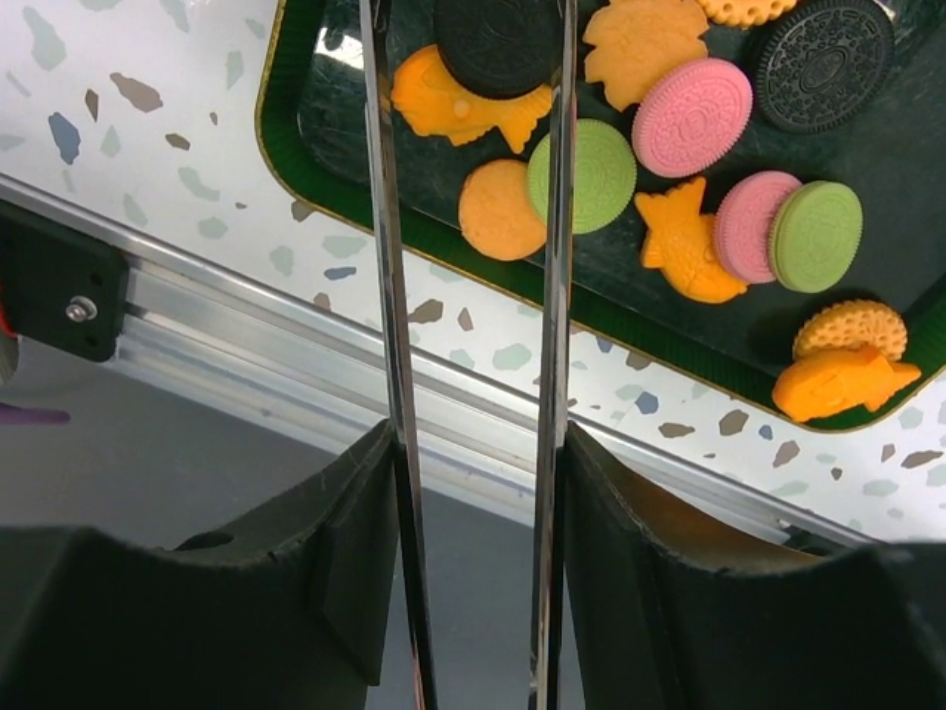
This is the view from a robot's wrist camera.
If the dark round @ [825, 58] is nudged a bit to the left in the camera view, does the horizontal gap between it and the orange cookie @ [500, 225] shrink?
Answer:
yes
From the camera's view, which side of the gripper is the dark round not on, right or left?
Answer:
left
